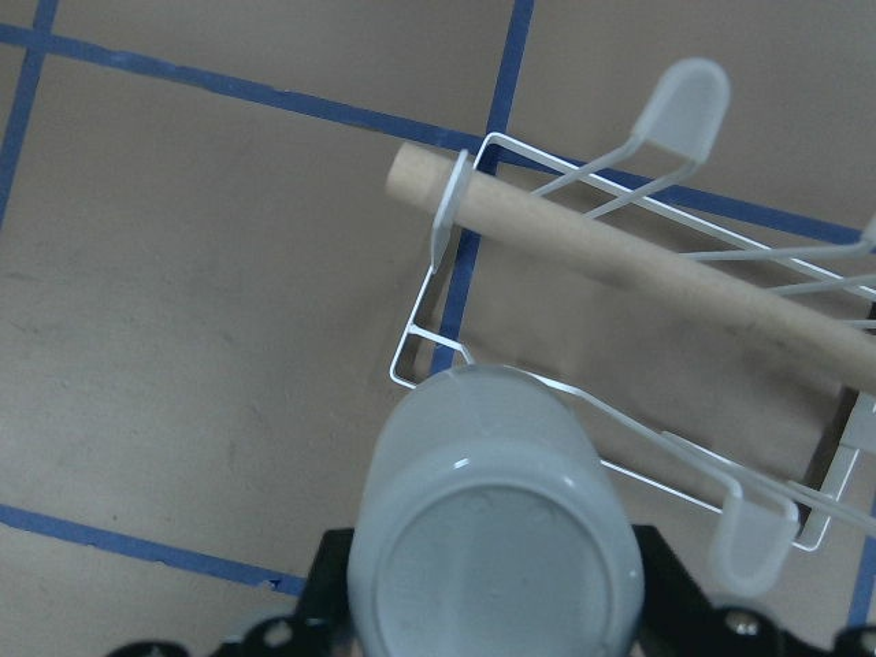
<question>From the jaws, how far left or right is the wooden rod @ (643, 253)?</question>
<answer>right: 36mm</answer>
